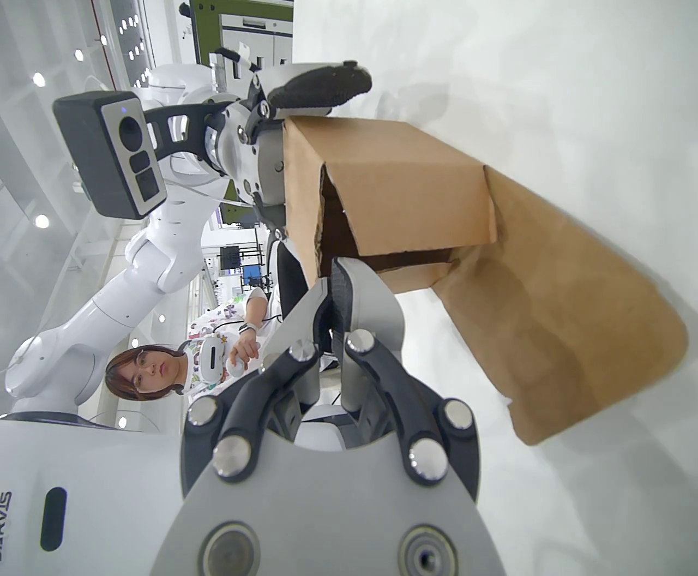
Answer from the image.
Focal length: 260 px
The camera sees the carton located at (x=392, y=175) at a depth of 105 millimetres.
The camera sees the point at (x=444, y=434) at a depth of 63 millimetres.
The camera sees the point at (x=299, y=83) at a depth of 121 millimetres.
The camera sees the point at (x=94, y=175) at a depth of 135 millimetres.
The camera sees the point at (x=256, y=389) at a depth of 71 millimetres.
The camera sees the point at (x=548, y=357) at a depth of 99 millimetres.
